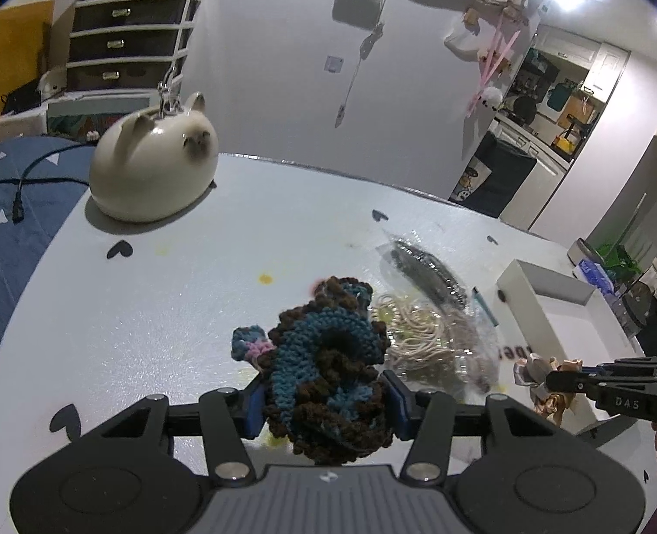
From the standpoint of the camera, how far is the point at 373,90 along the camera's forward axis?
101.1 centimetres

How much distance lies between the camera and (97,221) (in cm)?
30.2

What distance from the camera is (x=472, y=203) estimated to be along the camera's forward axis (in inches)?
57.39

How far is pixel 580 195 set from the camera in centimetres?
160.9

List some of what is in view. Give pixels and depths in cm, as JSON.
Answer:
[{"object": "cream cat-shaped figurine", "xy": [154, 171], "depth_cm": 28.7}, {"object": "white table", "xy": [154, 323], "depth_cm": 24.2}]

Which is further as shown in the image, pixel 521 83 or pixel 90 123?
pixel 521 83

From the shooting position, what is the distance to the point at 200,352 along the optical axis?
0.781 ft

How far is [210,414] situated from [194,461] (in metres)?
0.139

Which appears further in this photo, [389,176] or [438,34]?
[389,176]

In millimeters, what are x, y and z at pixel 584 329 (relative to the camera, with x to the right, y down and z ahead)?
(500, 105, 474)

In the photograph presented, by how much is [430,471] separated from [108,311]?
0.912 ft

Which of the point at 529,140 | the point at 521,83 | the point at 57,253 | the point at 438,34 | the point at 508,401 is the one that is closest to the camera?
the point at 508,401

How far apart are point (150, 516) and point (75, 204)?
24.17 inches

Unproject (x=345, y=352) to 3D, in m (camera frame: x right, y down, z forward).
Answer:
(0.007, 0.035, 0.130)

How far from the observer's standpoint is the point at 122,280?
261mm

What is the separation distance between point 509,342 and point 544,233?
79.91 inches

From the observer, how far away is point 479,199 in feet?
4.736

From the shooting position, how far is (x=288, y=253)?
0.359 meters
